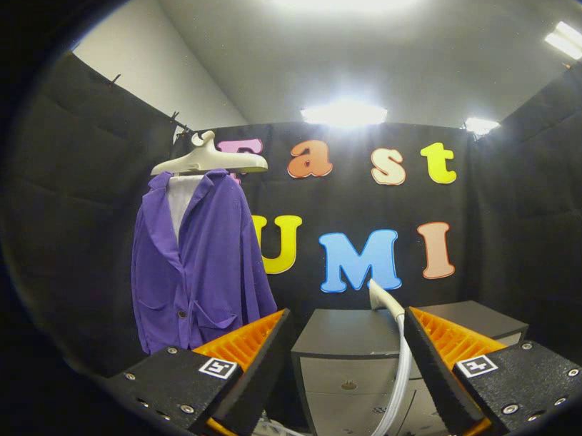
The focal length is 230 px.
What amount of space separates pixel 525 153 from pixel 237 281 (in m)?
1.129

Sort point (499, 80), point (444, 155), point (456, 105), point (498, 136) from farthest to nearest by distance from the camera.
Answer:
point (456, 105) → point (499, 80) → point (444, 155) → point (498, 136)

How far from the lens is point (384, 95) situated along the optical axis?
8.087ft

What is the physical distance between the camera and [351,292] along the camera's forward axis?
941mm

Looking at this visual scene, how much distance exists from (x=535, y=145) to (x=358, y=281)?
1.012 metres

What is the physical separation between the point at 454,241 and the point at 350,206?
54.0 centimetres

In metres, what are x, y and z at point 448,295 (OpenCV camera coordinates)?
(0.694, 0.426, 0.838)

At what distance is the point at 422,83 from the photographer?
206.4 cm

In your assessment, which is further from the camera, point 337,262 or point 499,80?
point 499,80

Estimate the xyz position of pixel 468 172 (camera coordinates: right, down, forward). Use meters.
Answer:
(0.902, -0.278, 0.939)

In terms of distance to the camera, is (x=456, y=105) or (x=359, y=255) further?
(x=456, y=105)

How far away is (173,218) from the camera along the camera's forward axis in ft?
1.829

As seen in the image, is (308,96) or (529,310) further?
(308,96)

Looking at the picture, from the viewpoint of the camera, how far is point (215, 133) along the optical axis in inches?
48.55

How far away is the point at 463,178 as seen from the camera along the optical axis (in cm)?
94.8

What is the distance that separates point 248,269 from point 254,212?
649mm

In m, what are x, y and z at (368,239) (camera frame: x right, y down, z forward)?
(0.339, 0.110, 0.987)

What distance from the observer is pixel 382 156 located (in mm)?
1083

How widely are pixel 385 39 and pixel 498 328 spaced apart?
2.748 meters

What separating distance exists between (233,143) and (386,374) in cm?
128.3

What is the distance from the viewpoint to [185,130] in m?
1.487

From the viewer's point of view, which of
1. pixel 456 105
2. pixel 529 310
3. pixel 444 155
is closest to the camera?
pixel 529 310

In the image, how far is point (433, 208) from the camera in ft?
3.133
